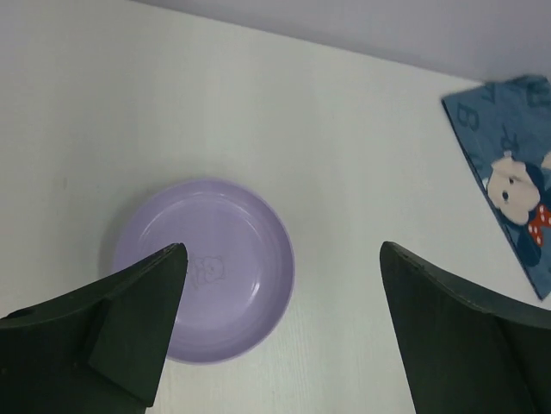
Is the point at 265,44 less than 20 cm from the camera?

no

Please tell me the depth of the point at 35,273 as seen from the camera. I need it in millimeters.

323

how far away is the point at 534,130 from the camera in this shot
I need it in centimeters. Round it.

69

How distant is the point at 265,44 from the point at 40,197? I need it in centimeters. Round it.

35

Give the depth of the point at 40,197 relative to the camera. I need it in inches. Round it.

13

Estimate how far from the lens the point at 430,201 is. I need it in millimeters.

542

